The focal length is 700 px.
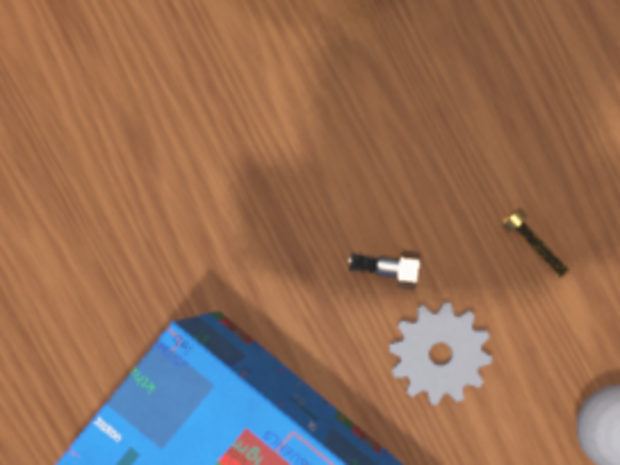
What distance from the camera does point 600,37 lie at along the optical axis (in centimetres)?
32.8

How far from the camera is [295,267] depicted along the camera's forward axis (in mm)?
339

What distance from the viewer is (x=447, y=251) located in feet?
1.084

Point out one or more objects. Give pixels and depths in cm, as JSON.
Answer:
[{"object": "gear", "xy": [457, 363], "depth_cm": 31.8}, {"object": "bolt", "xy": [390, 267], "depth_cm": 32.1}]

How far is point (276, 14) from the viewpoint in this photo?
1.136ft

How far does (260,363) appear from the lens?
0.306 metres
